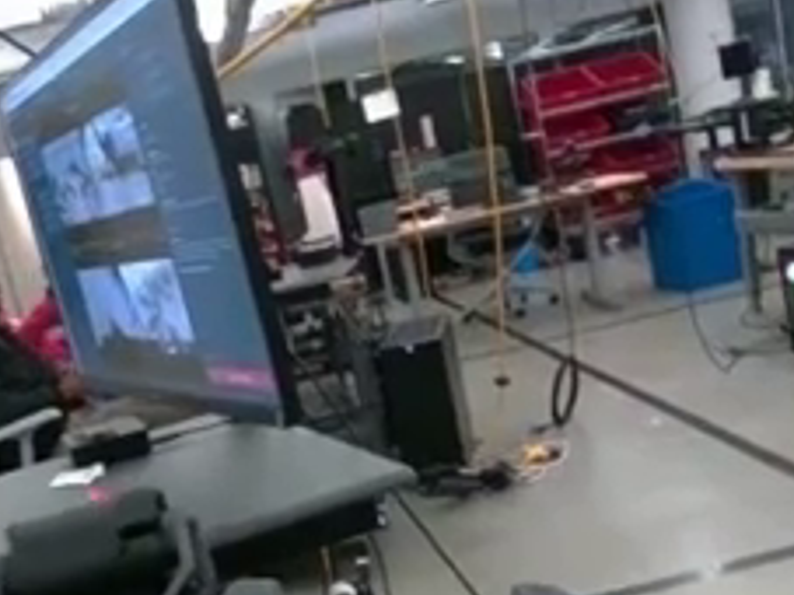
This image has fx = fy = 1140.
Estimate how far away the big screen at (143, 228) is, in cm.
119.0
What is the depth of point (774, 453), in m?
4.110
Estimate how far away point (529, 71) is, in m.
5.613
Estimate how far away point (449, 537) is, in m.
4.007
